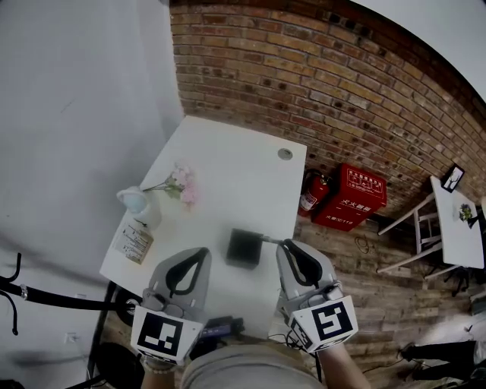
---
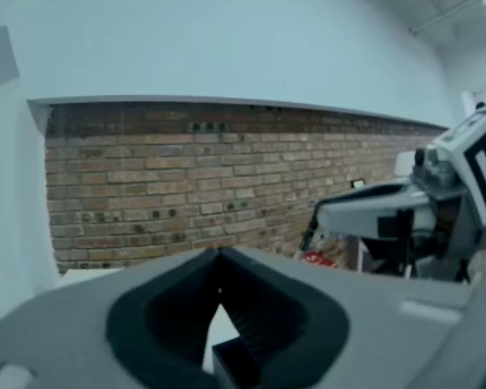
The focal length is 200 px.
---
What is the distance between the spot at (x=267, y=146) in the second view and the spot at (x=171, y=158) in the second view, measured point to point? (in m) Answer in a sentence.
The Euclidean distance from the spot at (x=267, y=146) in the second view to the spot at (x=171, y=158) in the second view measures 0.498 meters.

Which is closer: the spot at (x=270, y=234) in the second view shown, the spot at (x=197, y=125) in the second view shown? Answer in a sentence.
In the comparison between the spot at (x=270, y=234) in the second view shown and the spot at (x=197, y=125) in the second view shown, the closer to the camera is the spot at (x=197, y=125) in the second view shown.

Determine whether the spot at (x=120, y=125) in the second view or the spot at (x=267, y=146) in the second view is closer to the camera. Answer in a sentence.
In the depth comparison of the spot at (x=120, y=125) in the second view and the spot at (x=267, y=146) in the second view, the closer one is the spot at (x=120, y=125) in the second view.

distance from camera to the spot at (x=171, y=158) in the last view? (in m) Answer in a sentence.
Relative to the camera, the spot at (x=171, y=158) in the last view sits at a depth of 0.826 meters.

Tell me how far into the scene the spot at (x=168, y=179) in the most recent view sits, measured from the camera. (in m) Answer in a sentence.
The camera is separated from the spot at (x=168, y=179) in the most recent view by 0.829 meters.

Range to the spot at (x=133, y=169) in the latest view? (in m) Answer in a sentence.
The z-distance from the camera to the spot at (x=133, y=169) in the latest view is 0.760 meters.

